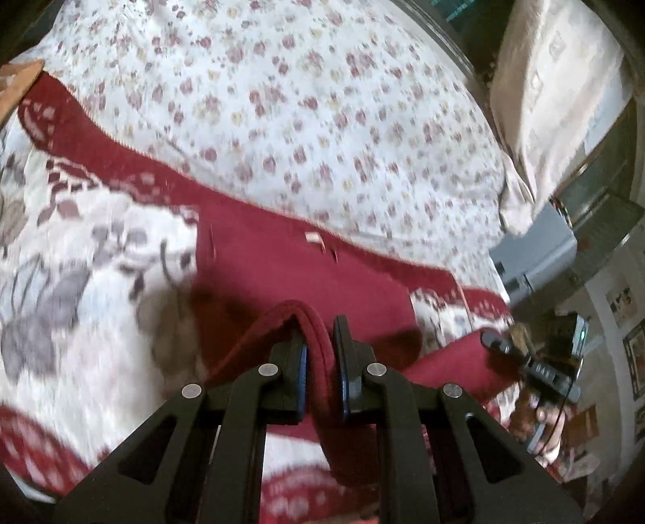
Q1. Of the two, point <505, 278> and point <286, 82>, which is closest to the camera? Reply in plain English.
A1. The closer one is point <286, 82>.

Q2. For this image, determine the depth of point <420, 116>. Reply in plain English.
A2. Its depth is about 49 cm.

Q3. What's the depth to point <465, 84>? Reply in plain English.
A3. It's 61 cm away.

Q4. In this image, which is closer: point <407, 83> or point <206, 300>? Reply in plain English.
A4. Closer: point <206, 300>

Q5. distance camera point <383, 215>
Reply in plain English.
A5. Its depth is about 57 cm.

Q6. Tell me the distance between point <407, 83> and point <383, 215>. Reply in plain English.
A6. Straight line: 33 cm.

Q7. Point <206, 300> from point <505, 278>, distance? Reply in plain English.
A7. approx 116 cm

